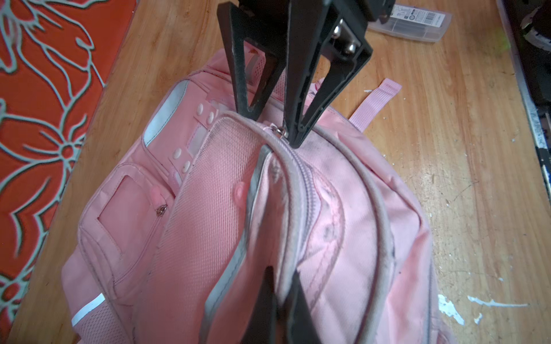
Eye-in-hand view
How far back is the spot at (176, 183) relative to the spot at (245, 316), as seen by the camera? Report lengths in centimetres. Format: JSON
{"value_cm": 12.9}

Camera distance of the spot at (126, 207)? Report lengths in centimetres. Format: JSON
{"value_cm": 25.9}

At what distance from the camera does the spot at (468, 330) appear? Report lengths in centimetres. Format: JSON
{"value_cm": 19.5}

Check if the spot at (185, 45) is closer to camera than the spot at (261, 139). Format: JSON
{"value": false}

